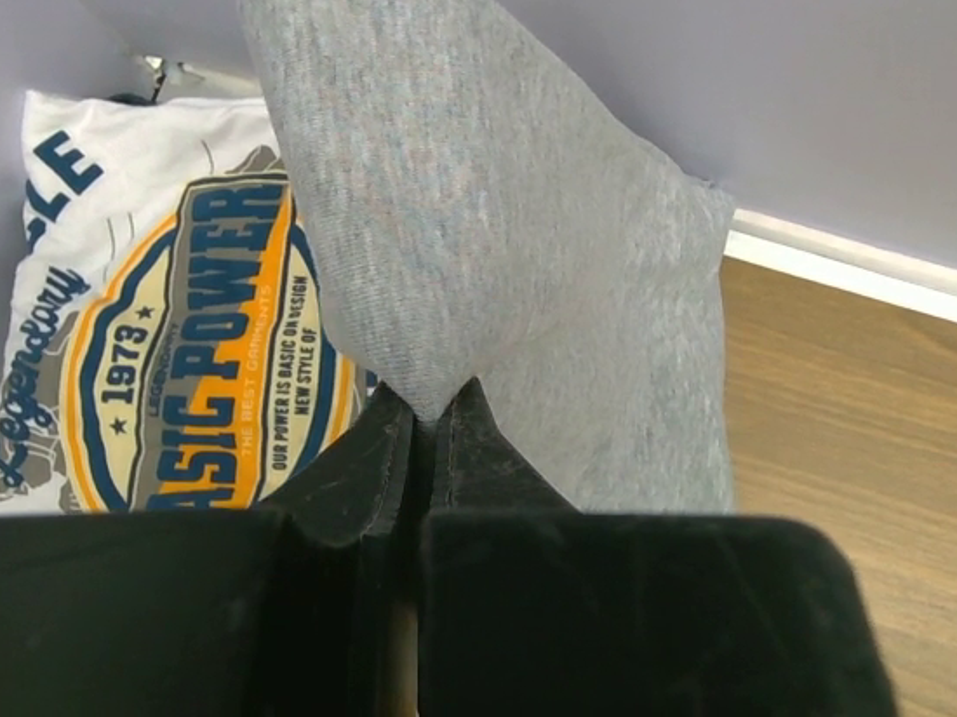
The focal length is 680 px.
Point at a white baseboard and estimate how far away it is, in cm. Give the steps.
Location: (931, 289)
Endpoints: (868, 297), (881, 250)
Apparent size = √((881 − 868)² + (297 − 250)²) = 49 px
True size ≈ 2.2 cm
Depth = focal length × true size / apparent size = 680 × 2.2 / 49 = 30.5 cm
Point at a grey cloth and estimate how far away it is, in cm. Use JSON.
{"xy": [425, 207], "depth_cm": 13.8}
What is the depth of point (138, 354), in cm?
28.9
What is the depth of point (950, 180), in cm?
23.2
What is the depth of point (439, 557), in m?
0.03
